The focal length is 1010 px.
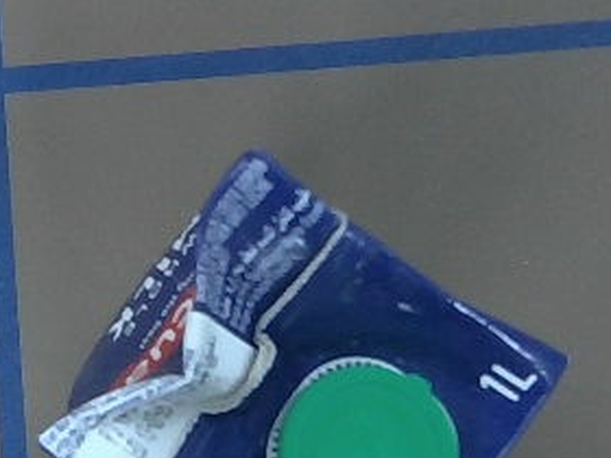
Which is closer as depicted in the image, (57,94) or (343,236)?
(343,236)

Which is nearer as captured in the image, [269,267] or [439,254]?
[269,267]

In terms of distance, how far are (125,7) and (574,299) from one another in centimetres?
19.8

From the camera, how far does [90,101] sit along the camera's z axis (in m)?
0.371

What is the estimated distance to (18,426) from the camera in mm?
362

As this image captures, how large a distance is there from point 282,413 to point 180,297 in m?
0.042

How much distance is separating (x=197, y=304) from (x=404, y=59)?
234 millimetres

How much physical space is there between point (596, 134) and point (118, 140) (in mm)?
177

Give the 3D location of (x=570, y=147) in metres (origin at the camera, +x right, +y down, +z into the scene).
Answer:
(0.097, -0.030, 0.388)

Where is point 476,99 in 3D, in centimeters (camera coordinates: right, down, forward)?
(6.3, -4.8, 38.6)

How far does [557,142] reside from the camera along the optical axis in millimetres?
388

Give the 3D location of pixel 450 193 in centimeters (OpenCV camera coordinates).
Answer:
(5.3, -1.3, 38.3)

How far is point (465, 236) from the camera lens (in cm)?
38.3

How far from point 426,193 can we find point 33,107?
0.149 metres

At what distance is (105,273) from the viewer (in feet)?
1.209

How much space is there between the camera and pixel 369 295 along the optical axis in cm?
18.2

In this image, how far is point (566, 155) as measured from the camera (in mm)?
388

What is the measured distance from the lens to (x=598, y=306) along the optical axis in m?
0.386

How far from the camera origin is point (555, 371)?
192 mm

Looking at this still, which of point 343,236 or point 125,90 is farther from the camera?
point 125,90
